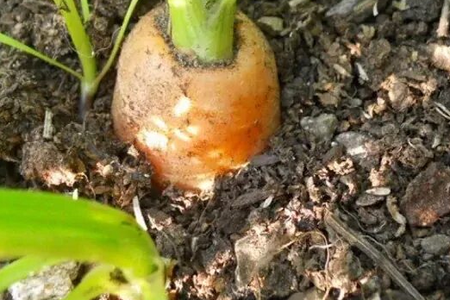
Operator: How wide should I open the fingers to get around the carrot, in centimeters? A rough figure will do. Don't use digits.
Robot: four centimetres
